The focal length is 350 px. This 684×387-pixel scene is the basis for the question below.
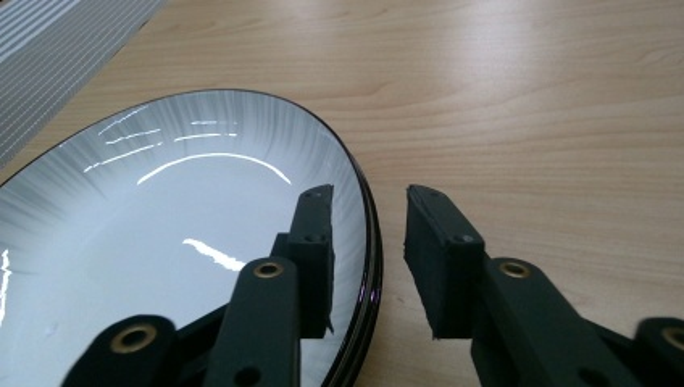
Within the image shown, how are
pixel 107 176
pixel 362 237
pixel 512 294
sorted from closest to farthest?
pixel 512 294 < pixel 362 237 < pixel 107 176

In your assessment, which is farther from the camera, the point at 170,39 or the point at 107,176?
the point at 170,39

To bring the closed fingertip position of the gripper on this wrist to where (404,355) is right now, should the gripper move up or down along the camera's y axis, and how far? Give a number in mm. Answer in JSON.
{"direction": "down", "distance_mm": 56}

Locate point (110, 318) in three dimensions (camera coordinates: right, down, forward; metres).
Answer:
(-0.109, 0.059, 0.164)

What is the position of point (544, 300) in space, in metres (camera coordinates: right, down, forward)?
(0.036, 0.019, 0.061)

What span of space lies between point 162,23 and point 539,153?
37.4cm

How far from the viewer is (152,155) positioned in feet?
0.653

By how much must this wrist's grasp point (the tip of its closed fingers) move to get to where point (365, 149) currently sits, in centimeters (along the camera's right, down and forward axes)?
(0.5, -3.2, 8.9)

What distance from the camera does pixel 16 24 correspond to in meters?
0.437

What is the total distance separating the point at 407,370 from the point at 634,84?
0.196 m

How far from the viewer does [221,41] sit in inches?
12.29

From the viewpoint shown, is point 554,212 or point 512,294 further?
point 554,212

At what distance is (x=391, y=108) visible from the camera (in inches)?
8.57

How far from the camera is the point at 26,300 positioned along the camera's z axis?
0.564ft

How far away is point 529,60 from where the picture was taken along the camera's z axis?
220mm

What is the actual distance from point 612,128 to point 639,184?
36 millimetres

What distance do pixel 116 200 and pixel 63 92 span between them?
19.1 cm

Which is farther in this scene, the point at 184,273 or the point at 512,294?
the point at 184,273

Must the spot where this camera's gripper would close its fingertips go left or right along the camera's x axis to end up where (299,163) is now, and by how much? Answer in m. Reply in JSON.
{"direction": "left", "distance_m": 0.029}

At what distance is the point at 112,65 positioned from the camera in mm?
326

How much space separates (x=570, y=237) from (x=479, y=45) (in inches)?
5.88

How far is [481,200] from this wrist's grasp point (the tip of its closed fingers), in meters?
0.081

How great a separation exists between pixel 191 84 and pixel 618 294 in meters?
0.296

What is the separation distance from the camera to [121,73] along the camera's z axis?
31.3cm

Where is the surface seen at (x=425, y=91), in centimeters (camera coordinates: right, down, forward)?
(5.3, -6.5, 22.2)

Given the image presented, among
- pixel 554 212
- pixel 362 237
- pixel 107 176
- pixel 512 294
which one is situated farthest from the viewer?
pixel 107 176

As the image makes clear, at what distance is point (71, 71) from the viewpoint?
1.090ft
